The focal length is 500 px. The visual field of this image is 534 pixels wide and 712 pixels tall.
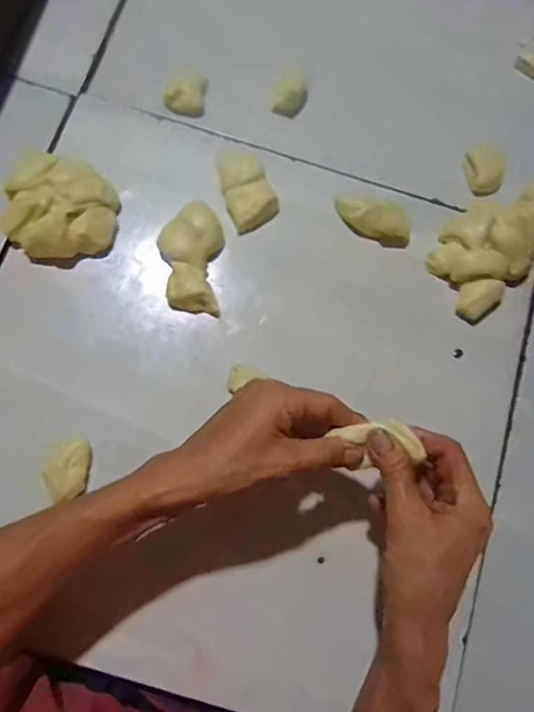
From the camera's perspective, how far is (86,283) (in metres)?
0.46

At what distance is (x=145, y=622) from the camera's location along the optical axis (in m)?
0.41

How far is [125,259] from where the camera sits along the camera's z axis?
47.6 centimetres

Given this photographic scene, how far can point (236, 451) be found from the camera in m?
0.32

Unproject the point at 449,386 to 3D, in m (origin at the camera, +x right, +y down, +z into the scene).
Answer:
(0.173, 0.029, 0.471)

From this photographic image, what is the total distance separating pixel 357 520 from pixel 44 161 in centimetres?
43.7

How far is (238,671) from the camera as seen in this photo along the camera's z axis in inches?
16.27

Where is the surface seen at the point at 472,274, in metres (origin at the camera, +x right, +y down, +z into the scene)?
(0.198, -0.078, 0.478)

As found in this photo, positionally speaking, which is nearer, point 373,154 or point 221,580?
point 221,580

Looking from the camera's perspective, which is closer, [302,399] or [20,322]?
[302,399]

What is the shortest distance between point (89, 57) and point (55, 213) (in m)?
0.20

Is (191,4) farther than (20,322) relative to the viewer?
Yes

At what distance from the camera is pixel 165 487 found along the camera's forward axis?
0.31 metres

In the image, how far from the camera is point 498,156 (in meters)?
0.49

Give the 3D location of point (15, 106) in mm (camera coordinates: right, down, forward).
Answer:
(-247, -245, 496)

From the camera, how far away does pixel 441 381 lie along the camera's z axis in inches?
18.47

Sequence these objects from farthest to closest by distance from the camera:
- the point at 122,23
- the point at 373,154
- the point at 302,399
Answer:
the point at 373,154
the point at 122,23
the point at 302,399

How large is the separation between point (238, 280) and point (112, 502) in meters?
0.25

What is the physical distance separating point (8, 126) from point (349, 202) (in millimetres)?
341

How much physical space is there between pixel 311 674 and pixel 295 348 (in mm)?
279

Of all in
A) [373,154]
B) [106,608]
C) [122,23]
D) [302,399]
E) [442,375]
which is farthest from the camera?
[373,154]

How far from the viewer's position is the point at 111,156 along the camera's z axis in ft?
1.59

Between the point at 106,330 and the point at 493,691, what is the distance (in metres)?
0.50
